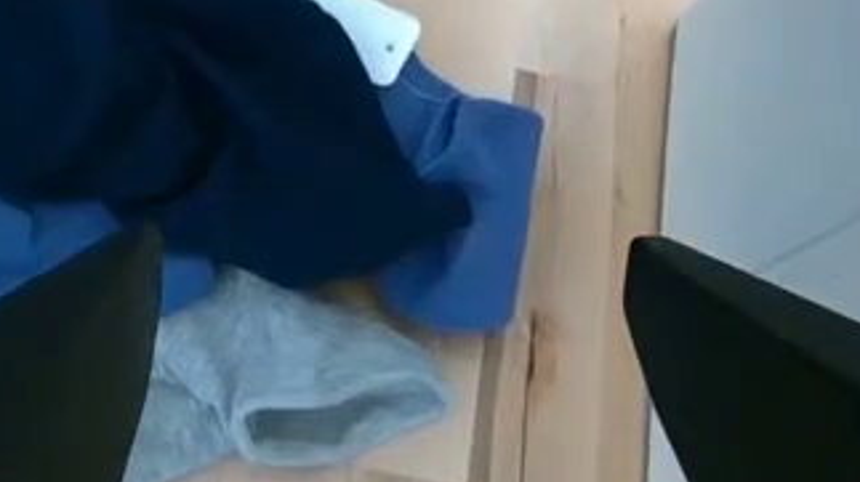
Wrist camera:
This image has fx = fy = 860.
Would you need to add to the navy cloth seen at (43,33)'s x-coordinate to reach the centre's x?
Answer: yes
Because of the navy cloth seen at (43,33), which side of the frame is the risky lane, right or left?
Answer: left
